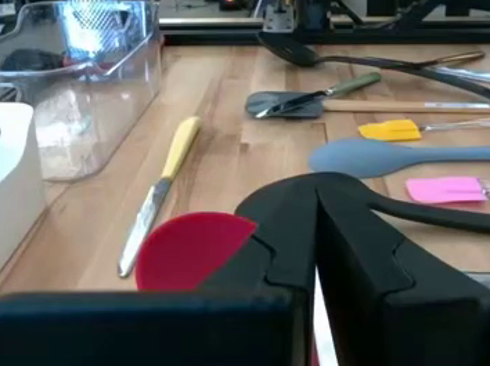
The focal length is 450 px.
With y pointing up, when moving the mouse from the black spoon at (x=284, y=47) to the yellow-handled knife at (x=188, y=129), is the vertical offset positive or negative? negative
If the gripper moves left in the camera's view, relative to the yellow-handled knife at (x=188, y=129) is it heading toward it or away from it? toward it
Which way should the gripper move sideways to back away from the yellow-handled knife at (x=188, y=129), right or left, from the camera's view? right
